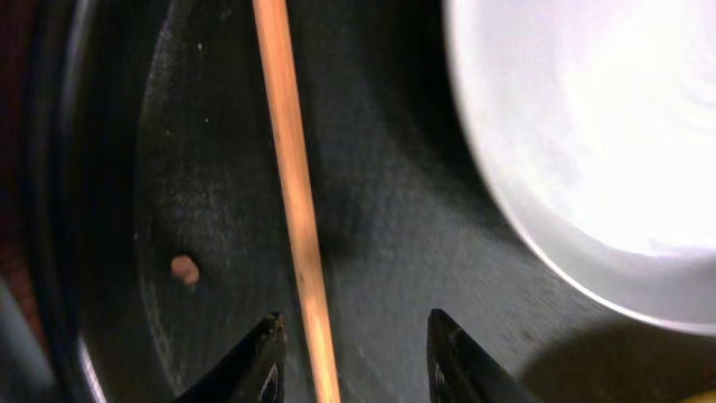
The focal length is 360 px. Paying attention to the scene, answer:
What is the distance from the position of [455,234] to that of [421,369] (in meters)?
0.053

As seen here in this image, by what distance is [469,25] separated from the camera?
0.101m

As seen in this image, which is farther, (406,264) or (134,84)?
(406,264)

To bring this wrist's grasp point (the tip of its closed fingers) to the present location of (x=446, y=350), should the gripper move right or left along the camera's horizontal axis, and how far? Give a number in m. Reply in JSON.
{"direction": "right", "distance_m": 0.019}

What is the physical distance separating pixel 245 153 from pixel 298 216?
0.024 metres

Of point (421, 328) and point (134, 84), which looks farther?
point (421, 328)

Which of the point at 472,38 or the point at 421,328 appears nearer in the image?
the point at 472,38

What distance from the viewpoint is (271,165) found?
108mm

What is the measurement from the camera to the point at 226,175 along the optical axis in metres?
0.108

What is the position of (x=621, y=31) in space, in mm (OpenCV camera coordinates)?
(77, -50, 105)

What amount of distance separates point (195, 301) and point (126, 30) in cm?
8.0

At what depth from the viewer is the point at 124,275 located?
108 mm

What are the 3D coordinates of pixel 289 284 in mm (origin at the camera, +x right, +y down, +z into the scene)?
(-23, 27, 119)

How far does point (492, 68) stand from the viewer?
10.5 cm

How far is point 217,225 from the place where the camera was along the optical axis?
112mm

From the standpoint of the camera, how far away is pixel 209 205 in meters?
0.110

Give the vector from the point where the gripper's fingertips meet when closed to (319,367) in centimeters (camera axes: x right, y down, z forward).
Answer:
(-1.2, 2.3, 2.8)

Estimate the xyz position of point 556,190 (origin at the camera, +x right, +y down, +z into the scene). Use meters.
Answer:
(0.063, -0.004, 0.115)

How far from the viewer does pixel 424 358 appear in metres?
0.130

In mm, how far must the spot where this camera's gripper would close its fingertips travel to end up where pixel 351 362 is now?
40

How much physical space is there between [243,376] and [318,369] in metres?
0.067

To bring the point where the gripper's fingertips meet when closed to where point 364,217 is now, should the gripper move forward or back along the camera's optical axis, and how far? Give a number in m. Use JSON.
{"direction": "forward", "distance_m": 0.019}

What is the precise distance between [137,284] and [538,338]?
5.41 inches

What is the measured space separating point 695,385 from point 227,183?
0.621 ft

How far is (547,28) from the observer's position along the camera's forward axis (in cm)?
10.3
